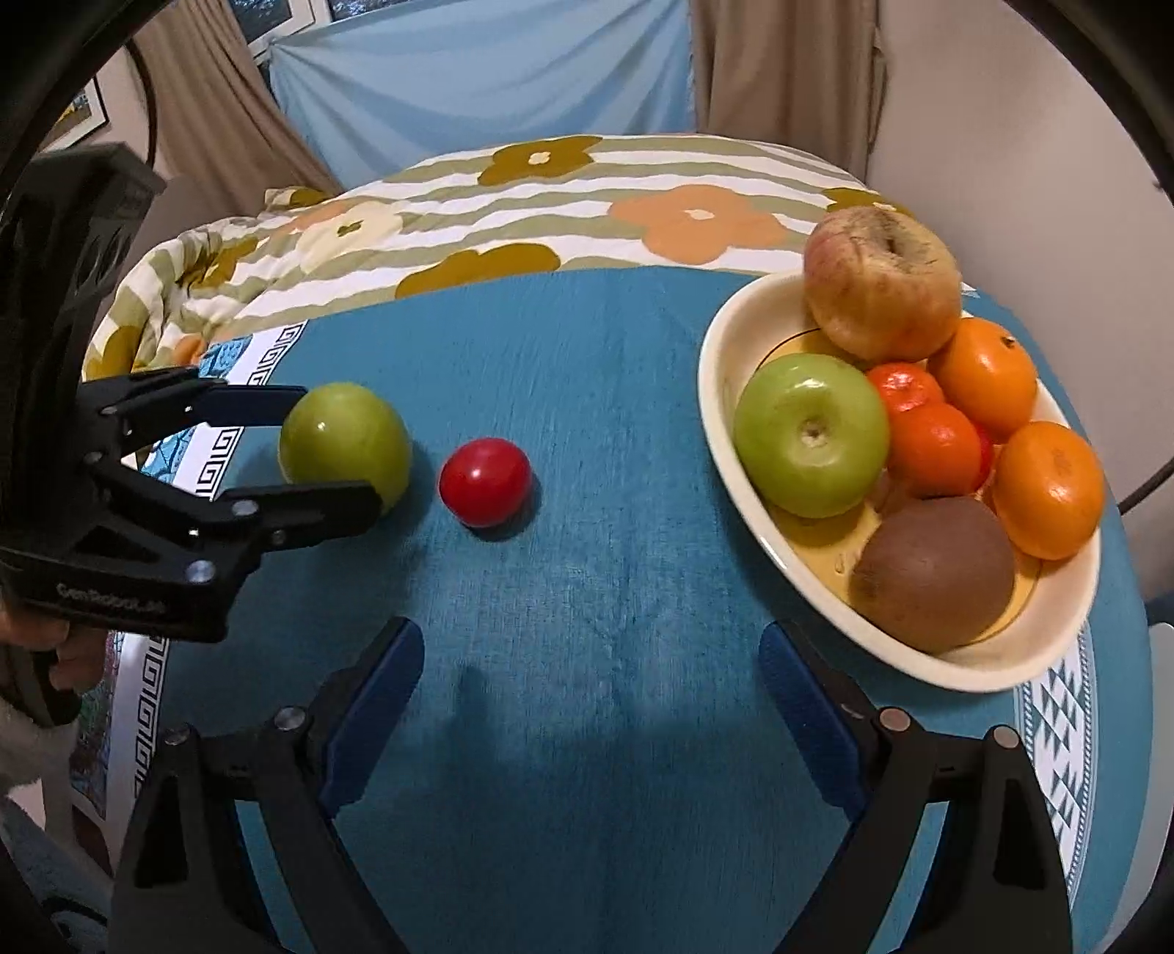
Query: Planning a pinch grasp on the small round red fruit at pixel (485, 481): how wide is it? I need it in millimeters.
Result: 32 mm
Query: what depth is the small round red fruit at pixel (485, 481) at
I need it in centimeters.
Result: 14.7 cm
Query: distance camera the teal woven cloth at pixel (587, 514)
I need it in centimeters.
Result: 16.2 cm
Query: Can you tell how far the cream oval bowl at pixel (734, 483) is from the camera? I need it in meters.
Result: 0.123 m
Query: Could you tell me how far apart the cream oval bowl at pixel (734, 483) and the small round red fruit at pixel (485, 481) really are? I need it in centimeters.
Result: 7.9 cm
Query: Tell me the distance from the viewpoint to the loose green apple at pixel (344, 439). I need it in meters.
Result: 0.137 m
